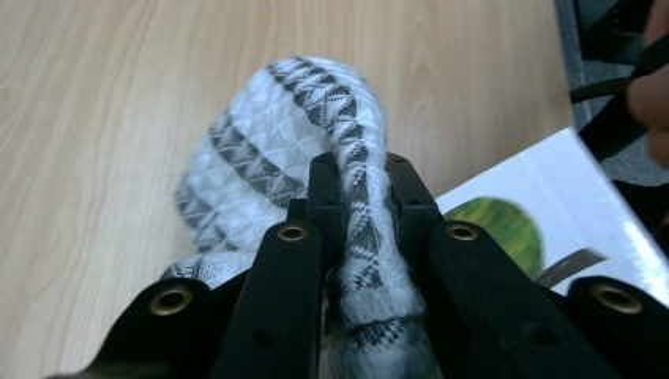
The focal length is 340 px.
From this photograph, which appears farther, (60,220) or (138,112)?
(138,112)

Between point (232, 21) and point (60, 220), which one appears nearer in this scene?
point (60, 220)

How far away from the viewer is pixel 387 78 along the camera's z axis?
0.859 ft

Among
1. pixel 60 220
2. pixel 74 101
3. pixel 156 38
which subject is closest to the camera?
pixel 60 220

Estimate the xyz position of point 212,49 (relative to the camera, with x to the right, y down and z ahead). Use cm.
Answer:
(-9.4, -10.7, 26.1)

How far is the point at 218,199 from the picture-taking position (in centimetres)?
13.7

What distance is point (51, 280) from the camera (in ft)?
0.674

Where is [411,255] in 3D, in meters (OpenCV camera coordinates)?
(0.019, 0.016, 0.085)

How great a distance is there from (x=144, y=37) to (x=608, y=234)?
0.306m

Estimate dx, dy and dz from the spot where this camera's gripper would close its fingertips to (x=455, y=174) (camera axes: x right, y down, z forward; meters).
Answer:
(0.075, -0.013, 0.130)

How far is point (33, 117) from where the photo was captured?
235 mm

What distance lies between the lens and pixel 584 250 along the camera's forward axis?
0.323 ft

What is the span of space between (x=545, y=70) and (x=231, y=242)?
277 millimetres

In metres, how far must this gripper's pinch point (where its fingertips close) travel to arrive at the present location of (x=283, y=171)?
0.033

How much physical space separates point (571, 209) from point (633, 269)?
0.076ft

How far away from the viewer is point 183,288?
0.209ft

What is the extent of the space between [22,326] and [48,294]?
20 millimetres

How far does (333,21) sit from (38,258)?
0.863ft

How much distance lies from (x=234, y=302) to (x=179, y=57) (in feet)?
0.802

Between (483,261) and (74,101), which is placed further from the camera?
(74,101)

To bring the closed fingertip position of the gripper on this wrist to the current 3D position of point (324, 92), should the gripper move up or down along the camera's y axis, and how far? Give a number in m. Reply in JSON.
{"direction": "up", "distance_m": 0.033}

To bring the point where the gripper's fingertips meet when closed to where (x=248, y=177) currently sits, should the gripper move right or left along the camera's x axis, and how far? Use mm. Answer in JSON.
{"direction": "left", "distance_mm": 43}

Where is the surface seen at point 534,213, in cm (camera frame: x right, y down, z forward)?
(5.9, 0.7, 10.1)

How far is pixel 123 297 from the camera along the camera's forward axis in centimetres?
20.5

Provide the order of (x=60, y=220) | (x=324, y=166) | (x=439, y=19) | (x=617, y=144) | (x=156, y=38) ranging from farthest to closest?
1. (x=617, y=144)
2. (x=439, y=19)
3. (x=156, y=38)
4. (x=60, y=220)
5. (x=324, y=166)

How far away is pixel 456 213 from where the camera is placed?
0.106 meters

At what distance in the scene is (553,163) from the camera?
0.103m
